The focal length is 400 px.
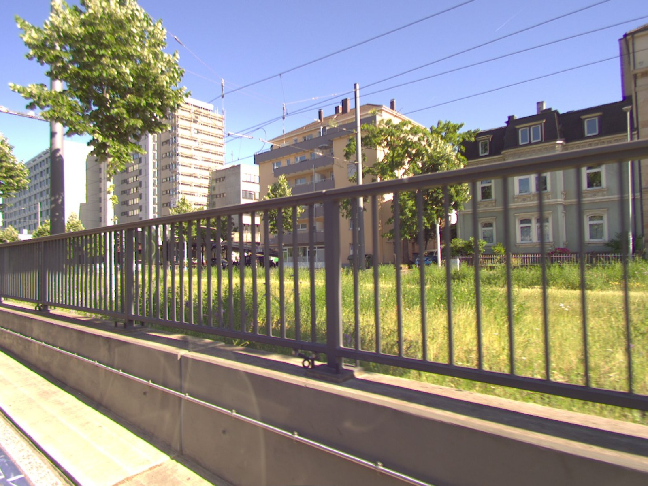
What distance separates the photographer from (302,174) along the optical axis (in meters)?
49.2

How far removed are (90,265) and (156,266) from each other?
143cm

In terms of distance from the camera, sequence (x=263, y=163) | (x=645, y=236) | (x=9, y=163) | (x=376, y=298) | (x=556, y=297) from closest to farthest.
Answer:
1. (x=645, y=236)
2. (x=376, y=298)
3. (x=556, y=297)
4. (x=9, y=163)
5. (x=263, y=163)

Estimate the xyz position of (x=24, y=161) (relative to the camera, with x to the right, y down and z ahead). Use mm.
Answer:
(-10990, -2908, 14264)

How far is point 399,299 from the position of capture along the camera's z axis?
7.48 meters

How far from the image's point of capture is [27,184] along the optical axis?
14128 millimetres

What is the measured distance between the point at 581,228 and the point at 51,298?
3462 cm

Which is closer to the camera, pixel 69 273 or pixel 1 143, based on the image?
pixel 69 273

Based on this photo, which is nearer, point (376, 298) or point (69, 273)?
point (69, 273)

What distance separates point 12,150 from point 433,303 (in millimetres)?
16305

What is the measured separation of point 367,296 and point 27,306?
6.13m

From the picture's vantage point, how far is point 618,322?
17.7ft

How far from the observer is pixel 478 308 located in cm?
607

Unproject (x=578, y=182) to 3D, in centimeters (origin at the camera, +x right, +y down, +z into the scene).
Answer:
(1928, -449, 3174)

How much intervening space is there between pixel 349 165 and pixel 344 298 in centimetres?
3747

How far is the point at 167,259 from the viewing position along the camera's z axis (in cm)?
329

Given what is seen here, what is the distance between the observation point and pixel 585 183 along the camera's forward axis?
31.5 meters

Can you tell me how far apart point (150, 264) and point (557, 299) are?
8552 millimetres

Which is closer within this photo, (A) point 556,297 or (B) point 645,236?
(B) point 645,236

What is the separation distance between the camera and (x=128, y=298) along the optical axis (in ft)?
23.2

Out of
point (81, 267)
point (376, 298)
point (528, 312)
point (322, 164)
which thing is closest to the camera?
point (81, 267)

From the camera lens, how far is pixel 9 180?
13723 millimetres

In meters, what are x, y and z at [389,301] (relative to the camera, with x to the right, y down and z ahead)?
(1.07, 0.94, 6.74)
